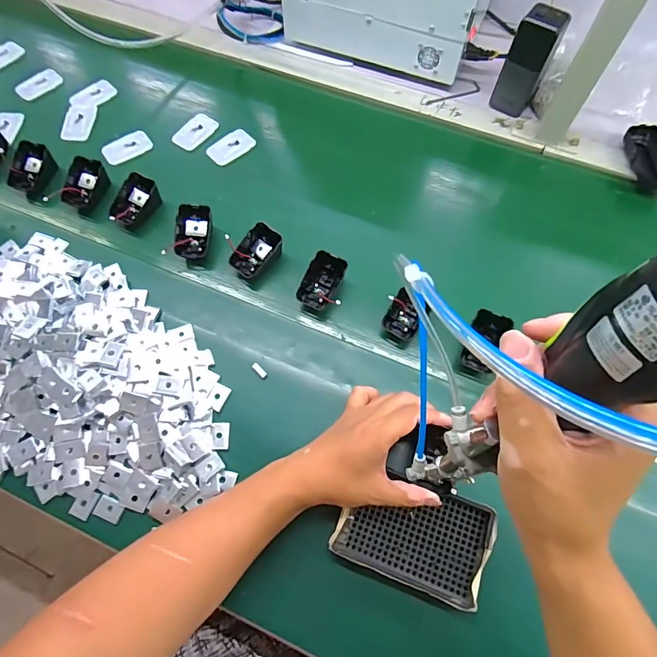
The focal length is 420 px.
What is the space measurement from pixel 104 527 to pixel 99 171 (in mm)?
453

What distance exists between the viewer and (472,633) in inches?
15.07

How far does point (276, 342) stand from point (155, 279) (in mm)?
178

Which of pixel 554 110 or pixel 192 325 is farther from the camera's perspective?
pixel 554 110

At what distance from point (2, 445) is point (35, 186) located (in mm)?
361

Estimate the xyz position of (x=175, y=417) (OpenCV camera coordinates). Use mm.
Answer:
(-163, 95, 447)

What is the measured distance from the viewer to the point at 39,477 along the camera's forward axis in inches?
17.40

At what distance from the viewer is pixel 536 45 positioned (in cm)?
56.5

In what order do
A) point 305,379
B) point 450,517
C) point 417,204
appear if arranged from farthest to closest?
point 417,204 → point 305,379 → point 450,517

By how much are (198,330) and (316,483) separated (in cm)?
23.7

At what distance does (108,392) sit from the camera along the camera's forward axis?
0.44m

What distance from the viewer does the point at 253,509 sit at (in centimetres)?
36.4

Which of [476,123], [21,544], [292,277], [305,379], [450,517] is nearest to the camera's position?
[450,517]

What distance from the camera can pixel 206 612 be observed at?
1.170 ft

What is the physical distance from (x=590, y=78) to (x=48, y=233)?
732 mm

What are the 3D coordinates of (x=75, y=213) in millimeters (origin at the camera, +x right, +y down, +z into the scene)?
(-360, -164, 598)

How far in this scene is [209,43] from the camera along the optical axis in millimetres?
717

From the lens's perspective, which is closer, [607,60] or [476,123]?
[607,60]

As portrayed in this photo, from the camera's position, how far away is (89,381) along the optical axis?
1.452ft

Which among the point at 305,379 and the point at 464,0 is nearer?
the point at 305,379

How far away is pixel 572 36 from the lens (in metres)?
0.62

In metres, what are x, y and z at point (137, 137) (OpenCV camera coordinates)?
(-0.292, -0.292, 0.641)

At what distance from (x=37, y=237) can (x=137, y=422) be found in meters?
0.30
